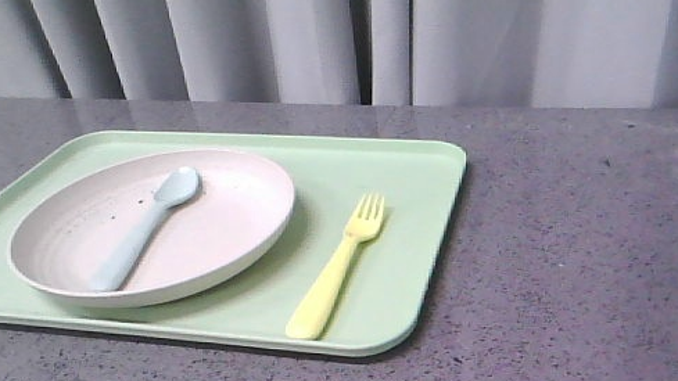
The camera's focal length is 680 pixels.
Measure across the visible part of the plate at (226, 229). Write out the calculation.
Actual size ≈ 19.0 cm
Opposite edges: (19, 274), (291, 183)
Apparent size = √((291 − 19)² + (274 − 183)²) = 287 px
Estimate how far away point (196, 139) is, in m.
0.64
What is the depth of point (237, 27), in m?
0.72
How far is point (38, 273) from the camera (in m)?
0.46
